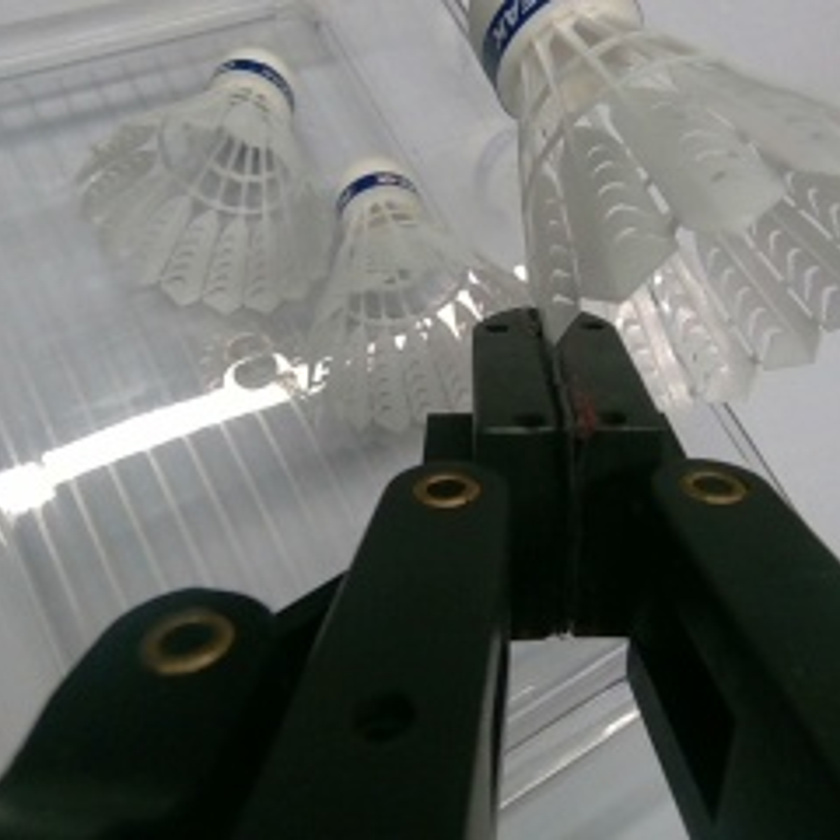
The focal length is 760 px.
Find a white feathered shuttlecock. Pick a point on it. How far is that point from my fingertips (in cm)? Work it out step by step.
Where the fingertips would meet: pixel (531, 388), depth ≈ 10.8 cm
White feathered shuttlecock: pixel (411, 292), depth ≈ 23.0 cm
Ahead = object depth - fingertip depth = 23.0 - 10.8 = 12.2 cm
Right of the fingertips ≈ -3.1 cm
Down from the fingertips ≈ -3.4 cm
Distance = √(ahead² + right² + down²) = √(12.2² + (-3.1)² + (-3.4)²) = 13.0 cm
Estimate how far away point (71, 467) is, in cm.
20.6
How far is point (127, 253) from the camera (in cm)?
21.6
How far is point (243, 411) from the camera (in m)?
0.22
